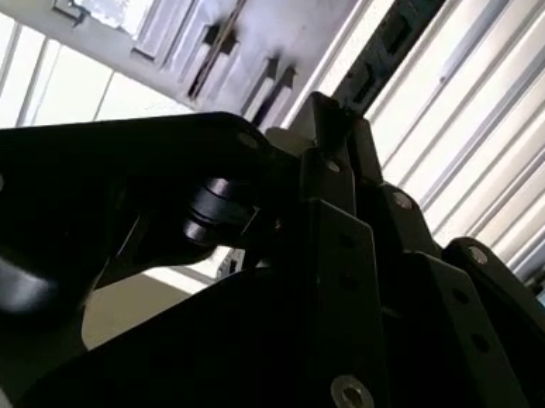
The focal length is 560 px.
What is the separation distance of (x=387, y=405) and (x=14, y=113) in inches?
12.59

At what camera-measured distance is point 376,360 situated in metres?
0.071

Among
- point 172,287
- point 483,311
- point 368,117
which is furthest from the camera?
point 172,287

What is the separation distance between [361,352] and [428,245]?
0.046m

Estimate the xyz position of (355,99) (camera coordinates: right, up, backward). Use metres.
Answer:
(0.023, 0.029, -0.151)

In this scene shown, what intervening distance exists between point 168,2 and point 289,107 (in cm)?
8.6

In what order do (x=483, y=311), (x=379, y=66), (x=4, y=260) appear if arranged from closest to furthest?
(x=4, y=260) < (x=483, y=311) < (x=379, y=66)

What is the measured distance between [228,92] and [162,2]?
60mm

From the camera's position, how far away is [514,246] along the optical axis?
1.176ft

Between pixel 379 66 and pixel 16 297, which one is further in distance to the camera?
pixel 379 66

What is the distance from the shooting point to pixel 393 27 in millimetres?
138

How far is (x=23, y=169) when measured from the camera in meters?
0.080

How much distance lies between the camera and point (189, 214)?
0.104 metres

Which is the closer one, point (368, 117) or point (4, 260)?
point (4, 260)

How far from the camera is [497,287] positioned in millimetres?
107

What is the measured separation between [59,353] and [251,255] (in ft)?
0.136

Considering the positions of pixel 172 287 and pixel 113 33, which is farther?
pixel 172 287

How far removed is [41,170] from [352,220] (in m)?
0.050

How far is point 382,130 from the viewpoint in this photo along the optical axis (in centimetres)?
31.7

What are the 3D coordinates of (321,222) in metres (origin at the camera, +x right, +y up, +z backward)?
(0.008, -0.003, -0.092)

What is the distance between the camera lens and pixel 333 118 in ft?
0.467

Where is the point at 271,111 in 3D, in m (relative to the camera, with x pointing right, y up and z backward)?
(-0.001, 0.048, -0.287)

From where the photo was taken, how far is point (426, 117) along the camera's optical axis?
1.018 feet
